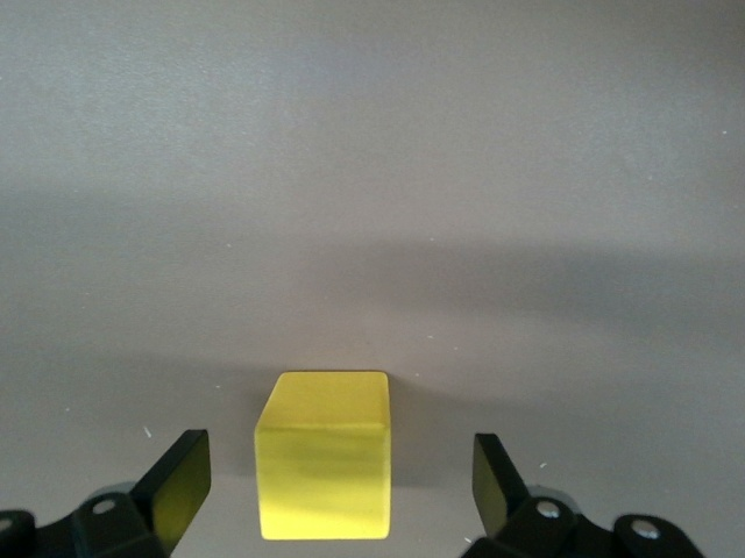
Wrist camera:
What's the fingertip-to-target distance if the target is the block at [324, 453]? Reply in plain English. Approximately 1 centimeter.
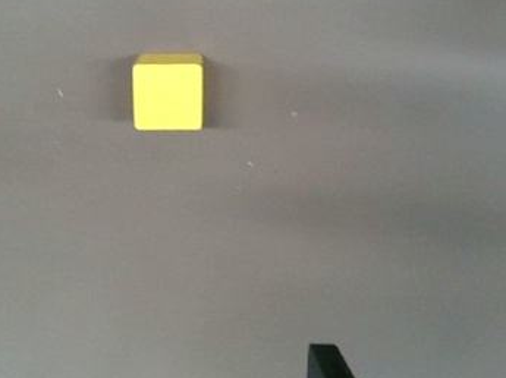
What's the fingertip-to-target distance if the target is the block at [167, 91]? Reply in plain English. Approximately 27 centimeters.
